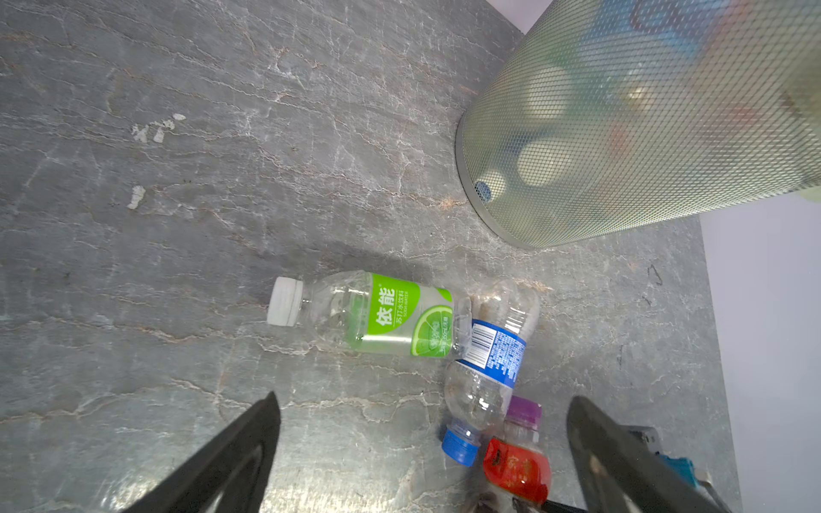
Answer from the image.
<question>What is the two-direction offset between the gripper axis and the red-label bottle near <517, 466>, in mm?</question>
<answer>90 millimeters right, 182 millimeters down.</answer>
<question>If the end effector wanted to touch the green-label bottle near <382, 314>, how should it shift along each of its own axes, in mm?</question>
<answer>23 millimeters left, 48 millimeters down, 113 millimeters forward.</answer>
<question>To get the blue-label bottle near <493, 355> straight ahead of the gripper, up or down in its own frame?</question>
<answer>Down.</answer>
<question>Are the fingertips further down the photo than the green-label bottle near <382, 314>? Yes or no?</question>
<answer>Yes.</answer>
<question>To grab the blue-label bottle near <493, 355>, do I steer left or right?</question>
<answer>Right.</answer>
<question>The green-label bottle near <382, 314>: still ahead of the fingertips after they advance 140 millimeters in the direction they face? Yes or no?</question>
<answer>No.</answer>
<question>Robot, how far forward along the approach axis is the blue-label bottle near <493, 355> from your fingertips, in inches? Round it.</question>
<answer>~5 inches.</answer>
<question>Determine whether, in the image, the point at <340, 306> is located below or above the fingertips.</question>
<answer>Above.</answer>
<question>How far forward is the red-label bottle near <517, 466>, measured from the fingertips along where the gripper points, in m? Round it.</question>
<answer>~0.08 meters.</answer>
